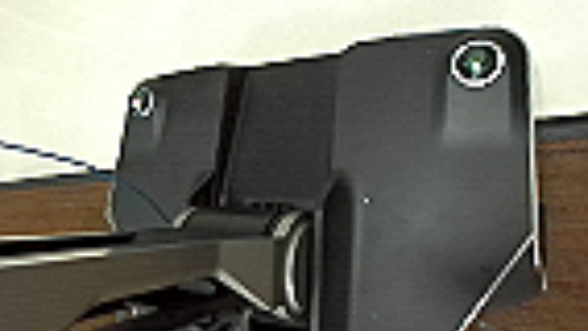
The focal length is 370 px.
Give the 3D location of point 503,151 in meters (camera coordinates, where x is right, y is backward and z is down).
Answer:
(0.227, -0.400, -0.016)

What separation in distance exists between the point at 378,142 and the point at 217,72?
0.994 feet

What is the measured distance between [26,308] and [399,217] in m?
0.349

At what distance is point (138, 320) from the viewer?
0.928 feet

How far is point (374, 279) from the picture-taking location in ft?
1.398

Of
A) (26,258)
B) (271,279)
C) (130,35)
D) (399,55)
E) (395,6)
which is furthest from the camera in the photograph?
(130,35)

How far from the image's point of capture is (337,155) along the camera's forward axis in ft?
1.568

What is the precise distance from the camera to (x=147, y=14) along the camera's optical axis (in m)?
1.074

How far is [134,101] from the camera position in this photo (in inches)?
26.28

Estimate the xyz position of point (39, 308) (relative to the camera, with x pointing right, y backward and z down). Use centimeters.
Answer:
(-14.6, -21.8, 8.2)

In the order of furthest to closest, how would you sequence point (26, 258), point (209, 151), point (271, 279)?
point (209, 151), point (271, 279), point (26, 258)

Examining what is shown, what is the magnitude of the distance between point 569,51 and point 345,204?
48.7cm

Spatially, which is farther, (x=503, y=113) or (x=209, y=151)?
(x=209, y=151)

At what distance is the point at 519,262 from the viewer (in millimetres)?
374

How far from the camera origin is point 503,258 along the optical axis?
379 mm

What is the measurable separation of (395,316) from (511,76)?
0.296 meters

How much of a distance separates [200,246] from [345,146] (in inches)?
9.06

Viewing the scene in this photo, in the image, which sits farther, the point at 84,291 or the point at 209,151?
the point at 209,151

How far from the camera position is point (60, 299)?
0.748 feet

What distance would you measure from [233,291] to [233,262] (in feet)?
0.113

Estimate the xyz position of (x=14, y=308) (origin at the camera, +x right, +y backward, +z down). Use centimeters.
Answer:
(-15.2, -20.8, 7.8)

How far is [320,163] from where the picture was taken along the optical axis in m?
0.520
